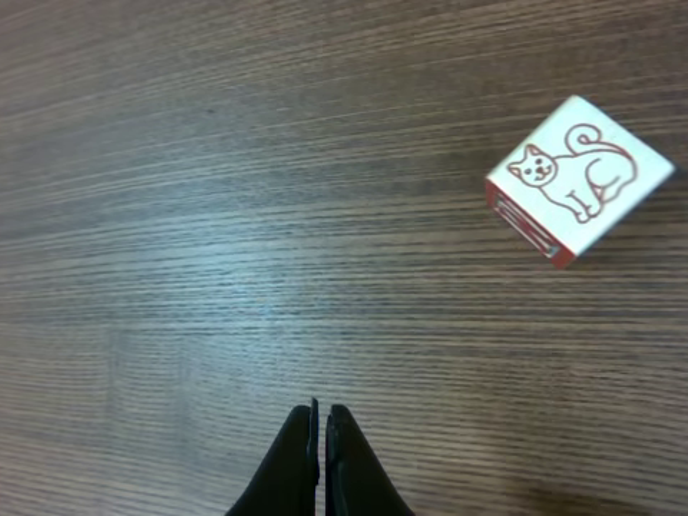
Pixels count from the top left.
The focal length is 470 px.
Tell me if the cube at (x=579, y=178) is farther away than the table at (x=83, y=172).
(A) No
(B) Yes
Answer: (A)
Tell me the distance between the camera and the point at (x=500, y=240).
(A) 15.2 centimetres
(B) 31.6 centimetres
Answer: (A)
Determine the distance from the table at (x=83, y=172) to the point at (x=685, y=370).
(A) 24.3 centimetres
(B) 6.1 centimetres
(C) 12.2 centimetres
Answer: (A)
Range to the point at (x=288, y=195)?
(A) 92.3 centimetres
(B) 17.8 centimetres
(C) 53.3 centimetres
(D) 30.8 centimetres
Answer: (B)
